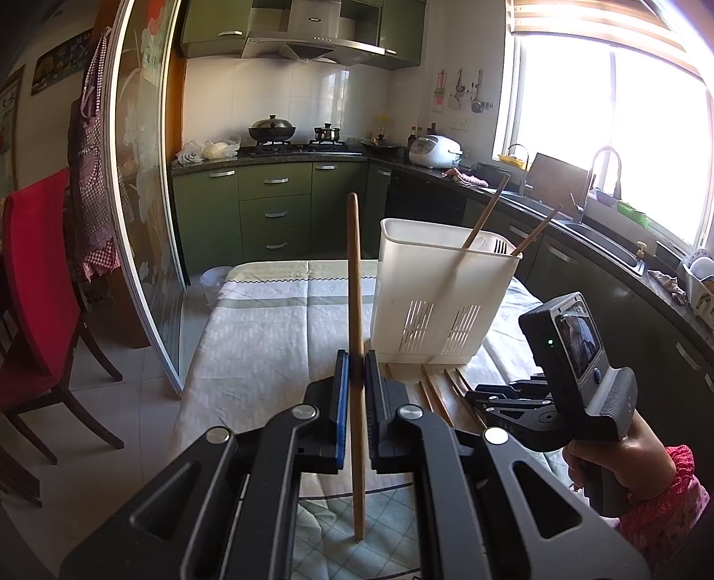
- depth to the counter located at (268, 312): 0.38 m
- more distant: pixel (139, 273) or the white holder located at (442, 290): pixel (139, 273)
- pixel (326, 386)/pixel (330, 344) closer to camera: pixel (326, 386)
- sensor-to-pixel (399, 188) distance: 1.50 m
